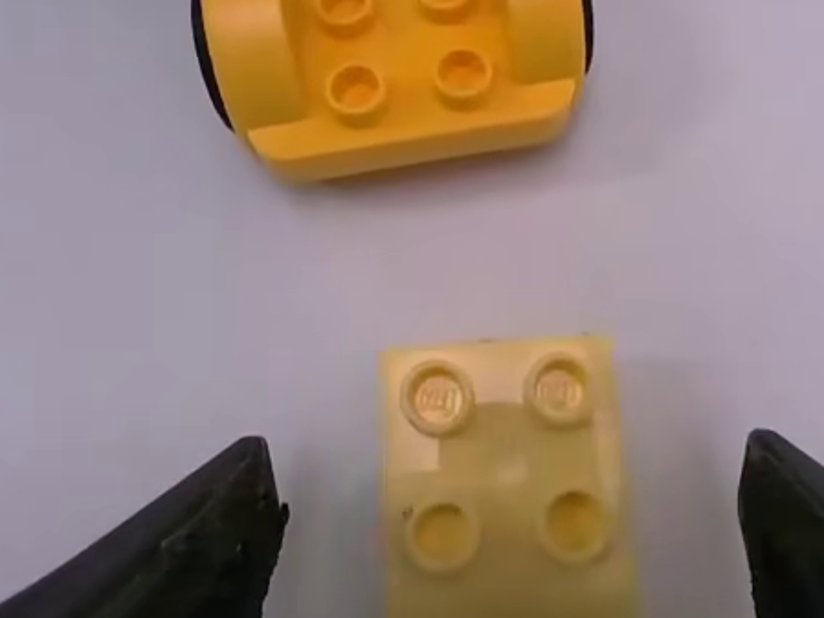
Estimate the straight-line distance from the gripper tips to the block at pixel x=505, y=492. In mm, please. 7 mm
